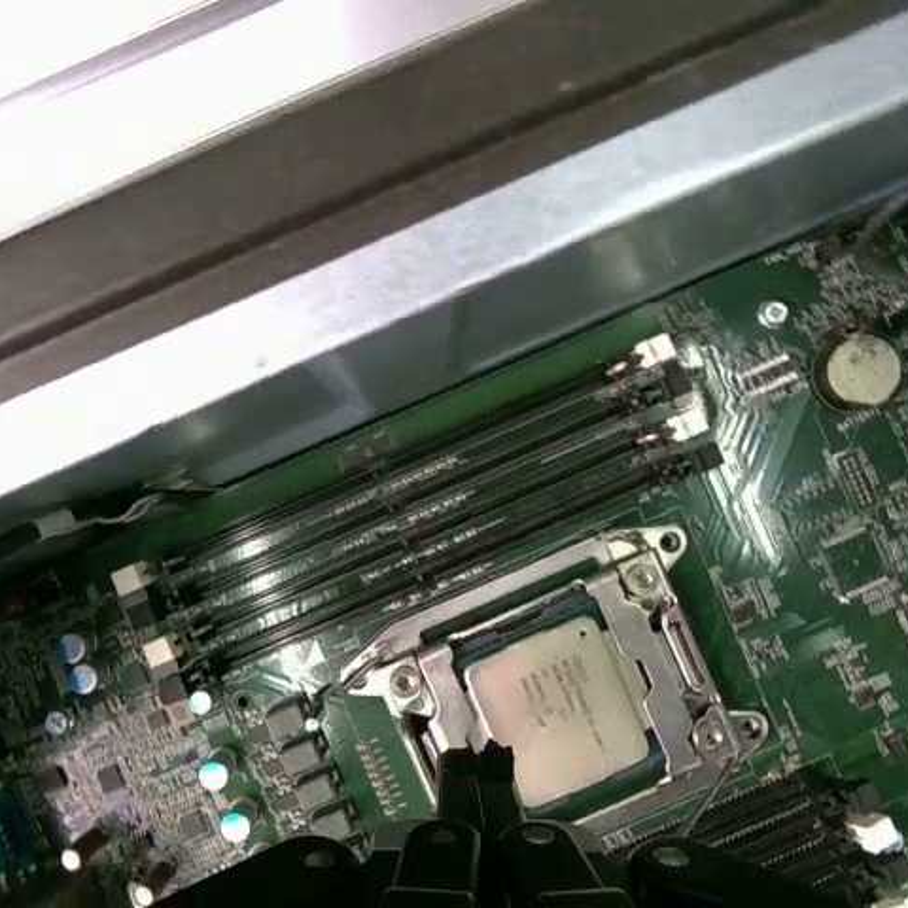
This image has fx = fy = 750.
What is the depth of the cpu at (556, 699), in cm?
20.3
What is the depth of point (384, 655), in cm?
20.6
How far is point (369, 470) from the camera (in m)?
0.21
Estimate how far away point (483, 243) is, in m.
0.06
